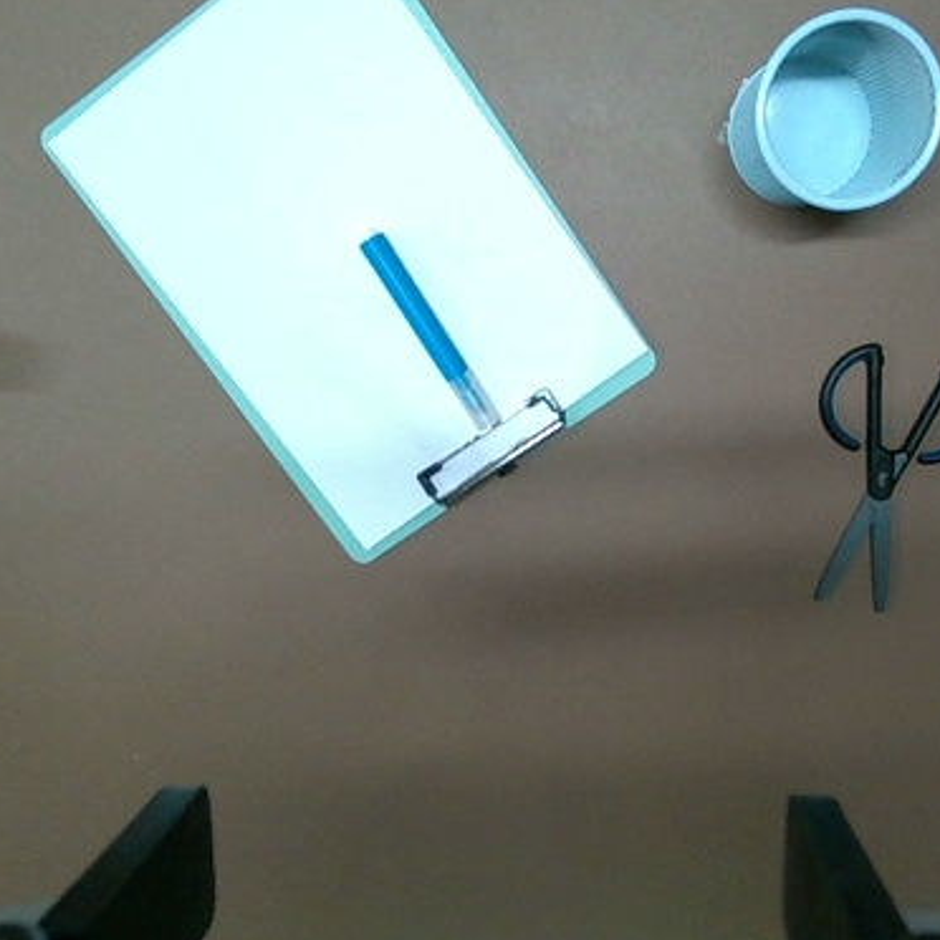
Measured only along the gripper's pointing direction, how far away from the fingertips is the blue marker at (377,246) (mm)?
406 millimeters in the pointing direction.
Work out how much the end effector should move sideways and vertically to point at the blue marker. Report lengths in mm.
Shift it 95 millimeters to the left and 137 millimeters up.
